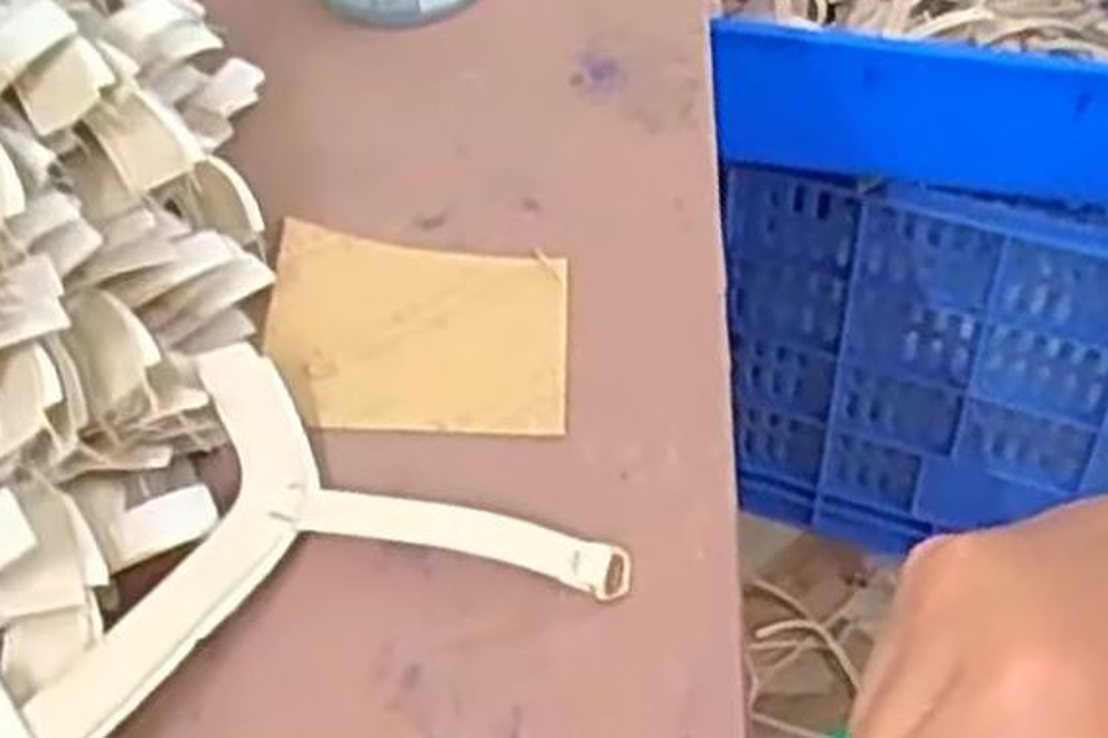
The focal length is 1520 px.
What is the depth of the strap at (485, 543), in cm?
40.1
